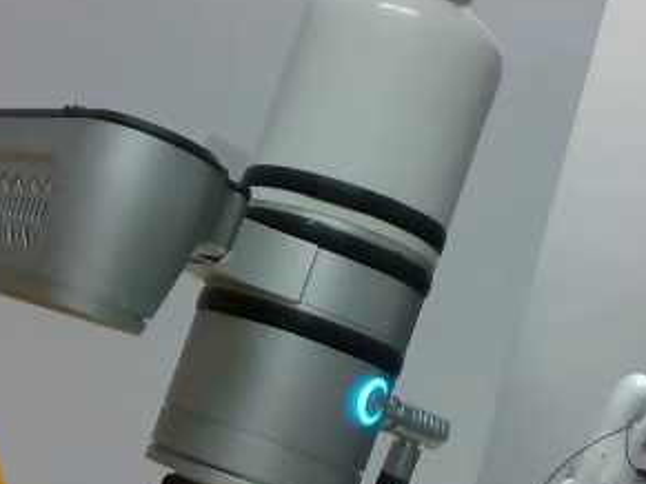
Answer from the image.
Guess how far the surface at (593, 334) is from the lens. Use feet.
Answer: 8.4
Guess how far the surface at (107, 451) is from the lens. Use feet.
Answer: 2.8
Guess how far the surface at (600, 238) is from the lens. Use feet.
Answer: 8.4
